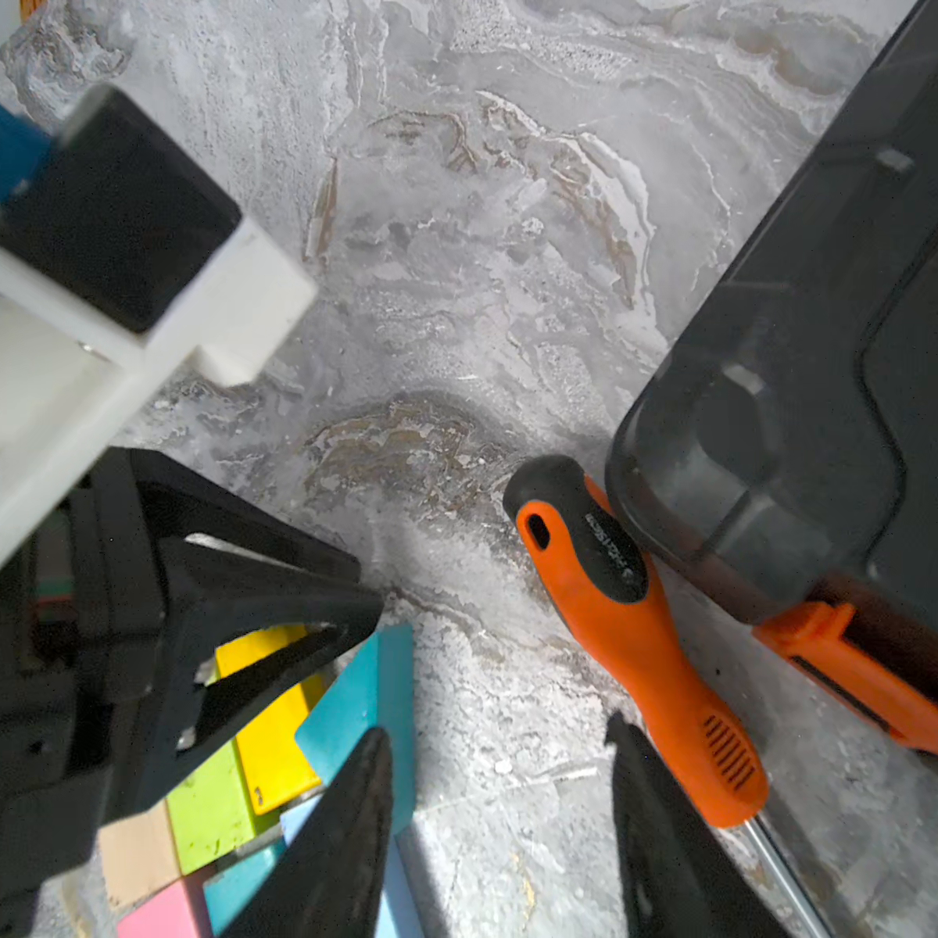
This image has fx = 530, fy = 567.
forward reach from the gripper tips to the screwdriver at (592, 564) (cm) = 6.1
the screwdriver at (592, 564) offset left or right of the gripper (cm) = right by 2.5
